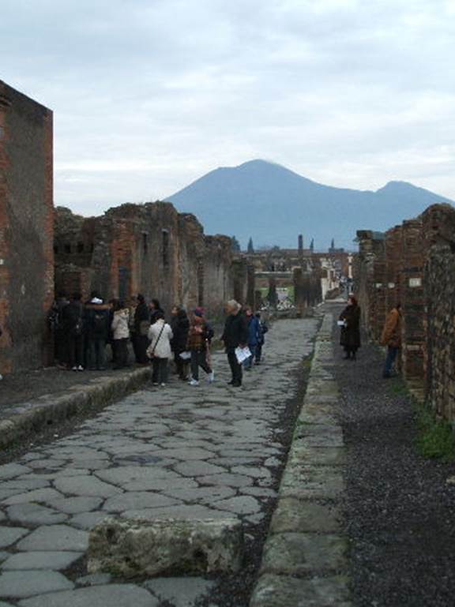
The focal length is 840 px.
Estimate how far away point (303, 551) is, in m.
3.830
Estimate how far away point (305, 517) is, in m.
4.500
